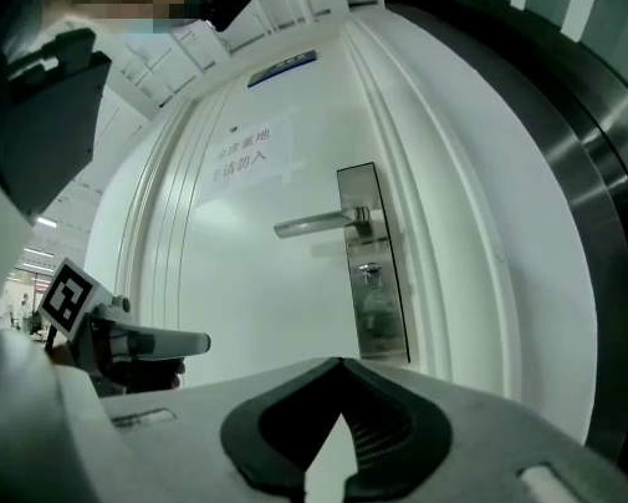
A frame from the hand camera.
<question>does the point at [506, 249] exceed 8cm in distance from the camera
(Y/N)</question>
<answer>Y.</answer>
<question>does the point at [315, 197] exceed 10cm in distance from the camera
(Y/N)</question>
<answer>Y.</answer>
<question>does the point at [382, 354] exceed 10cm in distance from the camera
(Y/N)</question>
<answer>Y.</answer>
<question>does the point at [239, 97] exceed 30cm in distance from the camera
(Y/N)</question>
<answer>Y.</answer>
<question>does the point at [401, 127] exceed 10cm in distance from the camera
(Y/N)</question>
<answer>Y.</answer>
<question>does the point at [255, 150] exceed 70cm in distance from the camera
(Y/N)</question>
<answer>N.</answer>
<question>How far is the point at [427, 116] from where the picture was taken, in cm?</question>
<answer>23.9cm.</answer>
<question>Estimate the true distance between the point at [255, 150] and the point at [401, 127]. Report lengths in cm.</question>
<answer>34.7cm.</answer>
